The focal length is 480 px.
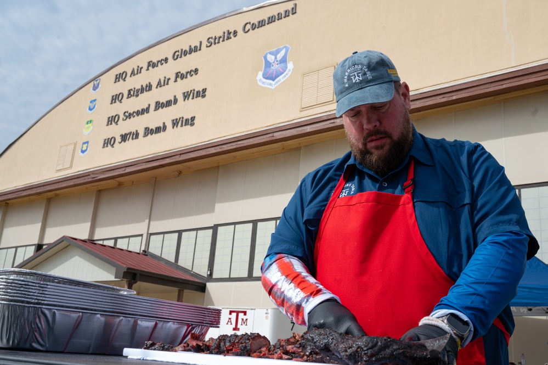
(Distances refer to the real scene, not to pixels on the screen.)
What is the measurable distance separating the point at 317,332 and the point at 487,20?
10176 millimetres

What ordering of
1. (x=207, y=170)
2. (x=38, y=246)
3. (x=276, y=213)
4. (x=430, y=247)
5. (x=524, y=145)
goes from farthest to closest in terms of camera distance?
1. (x=38, y=246)
2. (x=207, y=170)
3. (x=276, y=213)
4. (x=524, y=145)
5. (x=430, y=247)

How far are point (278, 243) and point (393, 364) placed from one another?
1149 millimetres

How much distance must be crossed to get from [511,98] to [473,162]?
8.40 metres

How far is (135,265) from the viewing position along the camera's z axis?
1180 cm

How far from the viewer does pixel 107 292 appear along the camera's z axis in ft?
6.19

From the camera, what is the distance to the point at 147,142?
15.6 meters

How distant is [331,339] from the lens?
1.32 metres

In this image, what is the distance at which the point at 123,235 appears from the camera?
50.1 feet

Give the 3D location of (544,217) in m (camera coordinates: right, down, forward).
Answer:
(4.73, 0.60, 8.40)

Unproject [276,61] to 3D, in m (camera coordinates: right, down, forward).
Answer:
(0.08, -3.39, 13.47)

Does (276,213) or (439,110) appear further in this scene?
(276,213)

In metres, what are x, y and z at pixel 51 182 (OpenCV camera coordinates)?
(-7.84, 0.00, 16.94)

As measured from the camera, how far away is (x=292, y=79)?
12.9 metres

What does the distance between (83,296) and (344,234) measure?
3.49ft

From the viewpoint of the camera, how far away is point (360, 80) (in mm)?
2027

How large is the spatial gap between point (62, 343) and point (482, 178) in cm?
174

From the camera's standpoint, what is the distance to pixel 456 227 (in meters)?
1.88

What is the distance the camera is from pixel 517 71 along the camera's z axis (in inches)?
350

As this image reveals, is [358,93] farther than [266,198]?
No

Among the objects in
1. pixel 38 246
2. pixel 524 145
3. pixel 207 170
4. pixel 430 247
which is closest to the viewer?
pixel 430 247

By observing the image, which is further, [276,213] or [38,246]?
[38,246]

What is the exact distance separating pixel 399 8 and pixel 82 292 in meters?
11.0
